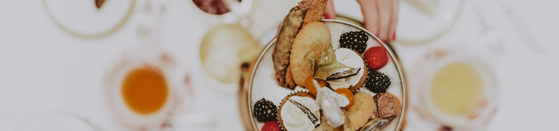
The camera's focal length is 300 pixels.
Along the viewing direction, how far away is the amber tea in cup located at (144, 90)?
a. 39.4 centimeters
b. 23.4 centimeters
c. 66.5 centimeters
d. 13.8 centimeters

a

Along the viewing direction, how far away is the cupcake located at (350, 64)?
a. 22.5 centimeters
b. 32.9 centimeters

b

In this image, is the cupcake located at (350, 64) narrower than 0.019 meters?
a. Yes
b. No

b

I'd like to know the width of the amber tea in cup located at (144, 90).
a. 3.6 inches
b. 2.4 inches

b

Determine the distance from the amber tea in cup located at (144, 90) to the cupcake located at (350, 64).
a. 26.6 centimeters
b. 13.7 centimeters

a

